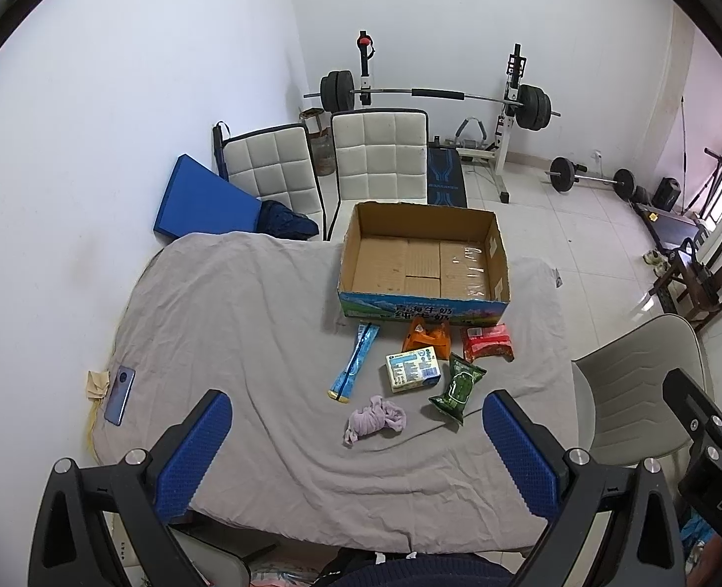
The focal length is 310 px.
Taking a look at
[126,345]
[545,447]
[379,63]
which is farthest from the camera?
[379,63]

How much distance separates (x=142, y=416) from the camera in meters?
0.52

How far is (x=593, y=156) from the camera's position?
185.7 centimetres

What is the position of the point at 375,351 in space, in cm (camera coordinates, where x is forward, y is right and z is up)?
(59.7, 2.9, -11.5)

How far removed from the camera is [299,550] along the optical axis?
82.2 cm

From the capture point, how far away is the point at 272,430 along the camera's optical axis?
51.1cm

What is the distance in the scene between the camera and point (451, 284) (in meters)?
0.67

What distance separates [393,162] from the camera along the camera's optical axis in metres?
1.18

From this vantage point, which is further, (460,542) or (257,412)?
(257,412)

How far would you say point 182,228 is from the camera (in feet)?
2.79

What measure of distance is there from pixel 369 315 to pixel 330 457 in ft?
0.95

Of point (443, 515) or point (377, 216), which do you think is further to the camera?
point (377, 216)

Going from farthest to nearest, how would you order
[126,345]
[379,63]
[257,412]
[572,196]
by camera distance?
[572,196]
[379,63]
[126,345]
[257,412]

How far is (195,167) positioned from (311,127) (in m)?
1.30

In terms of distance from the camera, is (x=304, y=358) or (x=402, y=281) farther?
(x=402, y=281)

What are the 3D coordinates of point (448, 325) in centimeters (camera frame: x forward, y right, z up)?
(59.3, 17.6, -6.3)

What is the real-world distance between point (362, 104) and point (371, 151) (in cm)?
89.8

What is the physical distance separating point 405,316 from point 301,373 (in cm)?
23.5

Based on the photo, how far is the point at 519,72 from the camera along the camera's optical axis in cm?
132.7

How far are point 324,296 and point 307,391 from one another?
0.718 ft

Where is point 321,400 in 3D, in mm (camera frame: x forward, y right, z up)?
(546, -75, -200)

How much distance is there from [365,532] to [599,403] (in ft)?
2.60

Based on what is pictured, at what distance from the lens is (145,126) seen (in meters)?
0.65
